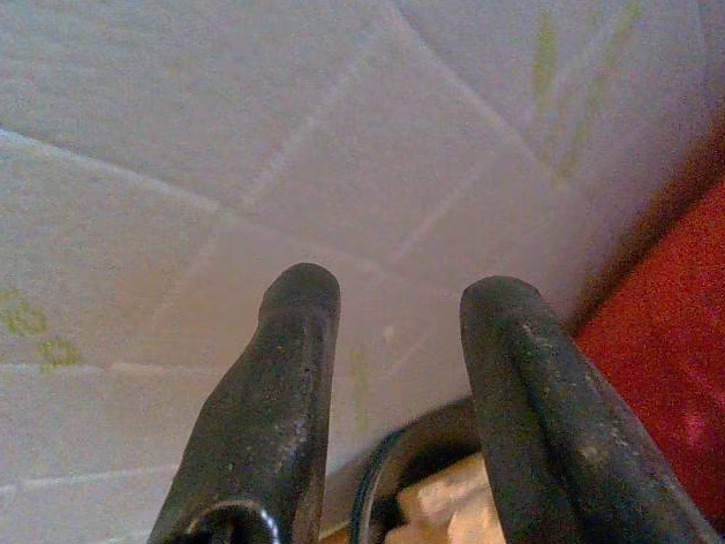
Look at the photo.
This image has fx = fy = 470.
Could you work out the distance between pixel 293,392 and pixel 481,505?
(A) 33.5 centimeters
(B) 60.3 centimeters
B
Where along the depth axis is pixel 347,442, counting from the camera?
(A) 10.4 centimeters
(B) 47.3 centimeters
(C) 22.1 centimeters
B
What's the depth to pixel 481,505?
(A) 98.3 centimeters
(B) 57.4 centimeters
B
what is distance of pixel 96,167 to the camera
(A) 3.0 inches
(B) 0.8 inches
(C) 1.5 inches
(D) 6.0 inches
D
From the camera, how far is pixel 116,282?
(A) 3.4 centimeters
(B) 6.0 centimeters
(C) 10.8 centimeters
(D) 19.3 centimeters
D
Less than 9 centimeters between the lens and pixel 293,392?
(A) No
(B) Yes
B
